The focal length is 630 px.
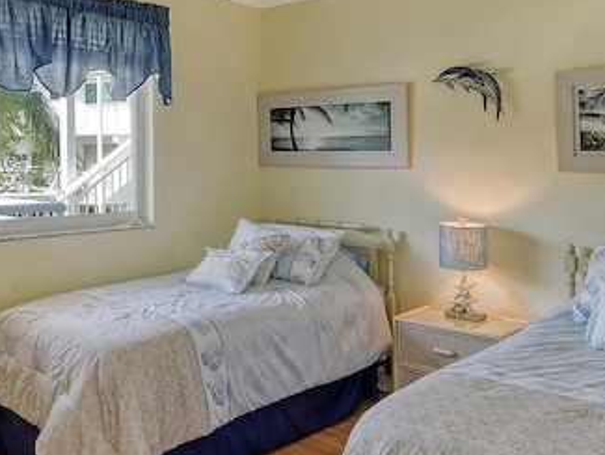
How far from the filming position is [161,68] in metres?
3.72

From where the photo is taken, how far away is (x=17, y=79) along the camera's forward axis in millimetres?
3012

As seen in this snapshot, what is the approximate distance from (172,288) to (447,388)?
1.79 meters

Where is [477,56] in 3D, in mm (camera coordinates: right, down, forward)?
(951, -945, 3626)

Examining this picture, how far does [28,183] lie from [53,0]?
3.17 feet

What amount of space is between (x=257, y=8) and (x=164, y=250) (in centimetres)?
188

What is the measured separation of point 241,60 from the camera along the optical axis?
173 inches

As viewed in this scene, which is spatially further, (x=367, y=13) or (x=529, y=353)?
(x=367, y=13)

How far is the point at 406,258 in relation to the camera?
12.9 feet

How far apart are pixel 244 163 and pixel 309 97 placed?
66cm

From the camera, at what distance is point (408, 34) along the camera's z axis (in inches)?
151

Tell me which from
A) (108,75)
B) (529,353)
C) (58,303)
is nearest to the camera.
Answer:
(529,353)

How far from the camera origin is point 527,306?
355cm

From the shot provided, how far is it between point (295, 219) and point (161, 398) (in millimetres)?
2142

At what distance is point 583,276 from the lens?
337cm

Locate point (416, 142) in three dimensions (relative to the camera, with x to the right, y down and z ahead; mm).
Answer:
(660, -506, 3868)

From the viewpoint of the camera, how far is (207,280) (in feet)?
11.2

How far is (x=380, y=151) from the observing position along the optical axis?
13.0ft

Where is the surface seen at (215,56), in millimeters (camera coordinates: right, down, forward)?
(-593, -1140, 4180)

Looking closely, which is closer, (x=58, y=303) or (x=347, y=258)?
(x=58, y=303)

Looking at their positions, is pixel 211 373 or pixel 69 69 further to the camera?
pixel 69 69

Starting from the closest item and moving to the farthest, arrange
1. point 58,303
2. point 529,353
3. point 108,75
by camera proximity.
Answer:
point 529,353
point 58,303
point 108,75

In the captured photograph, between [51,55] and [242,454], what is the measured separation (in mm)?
2202
